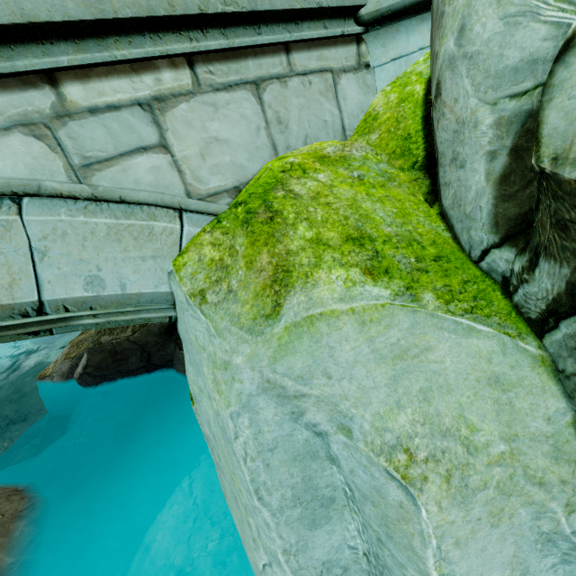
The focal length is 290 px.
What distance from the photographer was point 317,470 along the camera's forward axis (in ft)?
5.82

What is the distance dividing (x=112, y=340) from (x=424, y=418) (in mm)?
7955

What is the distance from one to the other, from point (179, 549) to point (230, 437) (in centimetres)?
444

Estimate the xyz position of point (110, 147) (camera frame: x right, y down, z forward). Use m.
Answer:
(-1.09, -0.87, 1.77)

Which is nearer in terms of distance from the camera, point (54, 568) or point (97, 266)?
point (97, 266)

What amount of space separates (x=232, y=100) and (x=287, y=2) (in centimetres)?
81

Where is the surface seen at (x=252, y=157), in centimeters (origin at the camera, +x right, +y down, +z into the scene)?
(-28, -103, 228)

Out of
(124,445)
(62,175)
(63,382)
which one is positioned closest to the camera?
(62,175)

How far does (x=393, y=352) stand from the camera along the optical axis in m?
1.47

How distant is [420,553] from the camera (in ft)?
4.56

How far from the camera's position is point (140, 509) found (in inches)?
195

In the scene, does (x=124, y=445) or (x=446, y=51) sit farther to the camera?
(x=124, y=445)

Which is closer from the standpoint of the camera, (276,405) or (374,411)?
(374,411)

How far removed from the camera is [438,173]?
5.72 feet

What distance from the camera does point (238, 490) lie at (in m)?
2.06

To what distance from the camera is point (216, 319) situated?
1607 mm

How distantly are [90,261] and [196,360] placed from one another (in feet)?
3.00

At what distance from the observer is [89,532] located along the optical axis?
4.79m

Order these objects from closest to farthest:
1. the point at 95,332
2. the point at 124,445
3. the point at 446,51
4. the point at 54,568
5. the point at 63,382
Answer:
1. the point at 446,51
2. the point at 54,568
3. the point at 124,445
4. the point at 95,332
5. the point at 63,382

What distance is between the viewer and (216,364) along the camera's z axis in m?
1.63

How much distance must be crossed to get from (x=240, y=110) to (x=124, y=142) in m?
0.87

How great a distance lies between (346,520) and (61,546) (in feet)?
17.8

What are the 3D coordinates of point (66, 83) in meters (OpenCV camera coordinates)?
(-1.24, -1.14, 1.60)
